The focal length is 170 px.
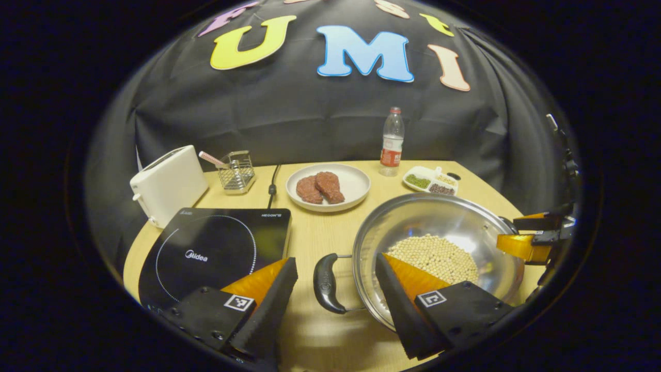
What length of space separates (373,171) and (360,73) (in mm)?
409

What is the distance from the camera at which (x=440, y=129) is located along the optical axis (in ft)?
1.784

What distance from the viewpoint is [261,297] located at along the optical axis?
0.075 m

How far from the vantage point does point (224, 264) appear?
6.88 inches

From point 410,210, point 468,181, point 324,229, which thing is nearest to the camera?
point 410,210

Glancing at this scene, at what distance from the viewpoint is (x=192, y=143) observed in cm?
48.3

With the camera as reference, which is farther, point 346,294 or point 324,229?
point 324,229

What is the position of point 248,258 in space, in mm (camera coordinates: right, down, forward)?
(-114, 110, 191)

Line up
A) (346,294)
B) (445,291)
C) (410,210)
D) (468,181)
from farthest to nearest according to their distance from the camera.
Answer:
(468,181) → (410,210) → (346,294) → (445,291)

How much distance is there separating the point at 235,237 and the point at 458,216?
39.6cm

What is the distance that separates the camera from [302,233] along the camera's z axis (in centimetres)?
30.9

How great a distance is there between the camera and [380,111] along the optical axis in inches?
20.48

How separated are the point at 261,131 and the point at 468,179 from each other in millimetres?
813

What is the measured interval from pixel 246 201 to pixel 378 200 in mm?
351

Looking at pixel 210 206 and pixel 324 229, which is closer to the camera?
pixel 324 229

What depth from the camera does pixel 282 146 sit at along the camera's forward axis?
574 millimetres

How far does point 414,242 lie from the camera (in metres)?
0.244

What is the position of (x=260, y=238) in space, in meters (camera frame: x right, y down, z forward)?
(-0.108, 0.087, 0.227)

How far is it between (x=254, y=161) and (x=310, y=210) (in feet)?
1.250

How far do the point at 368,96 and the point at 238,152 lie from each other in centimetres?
49.7

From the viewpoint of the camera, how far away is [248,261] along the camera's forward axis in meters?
0.187

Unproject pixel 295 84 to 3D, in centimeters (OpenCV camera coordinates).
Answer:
(-11.9, -39.8, 44.2)

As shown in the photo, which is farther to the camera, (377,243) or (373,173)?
(373,173)
